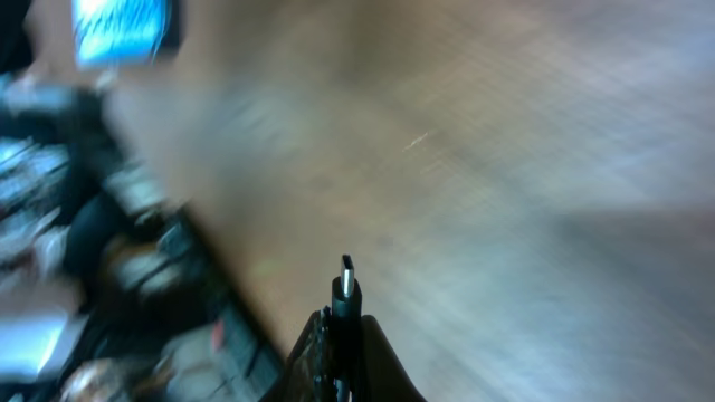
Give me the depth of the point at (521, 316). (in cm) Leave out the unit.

20.5

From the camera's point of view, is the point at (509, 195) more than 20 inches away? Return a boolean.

False

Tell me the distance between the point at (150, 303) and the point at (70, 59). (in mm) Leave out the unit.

595

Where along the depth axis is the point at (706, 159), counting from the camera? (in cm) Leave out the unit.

14.4

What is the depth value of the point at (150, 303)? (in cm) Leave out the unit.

37.6

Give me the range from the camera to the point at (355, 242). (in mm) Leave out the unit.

289

